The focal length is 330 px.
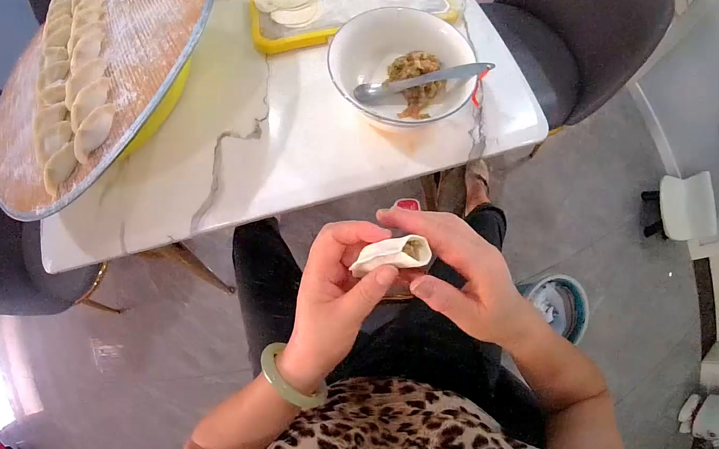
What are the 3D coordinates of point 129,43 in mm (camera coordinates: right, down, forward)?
(-238, -178, 229)

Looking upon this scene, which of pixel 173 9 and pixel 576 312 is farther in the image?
pixel 576 312

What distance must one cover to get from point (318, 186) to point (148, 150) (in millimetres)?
241

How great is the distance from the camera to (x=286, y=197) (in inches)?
13.59

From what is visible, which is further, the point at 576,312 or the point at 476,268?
the point at 576,312

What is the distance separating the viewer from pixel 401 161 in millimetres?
351

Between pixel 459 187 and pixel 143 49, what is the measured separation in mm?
1067

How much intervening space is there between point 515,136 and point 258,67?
13.55 inches

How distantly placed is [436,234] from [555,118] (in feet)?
2.42

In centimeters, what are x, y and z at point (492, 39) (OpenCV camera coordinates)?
(19.7, -26.4, 38.7)

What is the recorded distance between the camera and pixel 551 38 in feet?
2.14

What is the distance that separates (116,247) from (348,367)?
422 millimetres

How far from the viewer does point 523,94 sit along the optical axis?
1.228ft

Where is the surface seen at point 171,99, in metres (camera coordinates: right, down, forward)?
(-0.252, -0.161, 0.356)

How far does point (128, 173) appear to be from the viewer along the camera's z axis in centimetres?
34.5

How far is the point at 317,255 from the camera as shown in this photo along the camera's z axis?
0.783 feet

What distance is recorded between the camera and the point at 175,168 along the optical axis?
34.9 centimetres

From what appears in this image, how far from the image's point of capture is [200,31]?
0.23 metres

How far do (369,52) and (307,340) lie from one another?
11.96 inches

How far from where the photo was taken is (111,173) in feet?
1.12
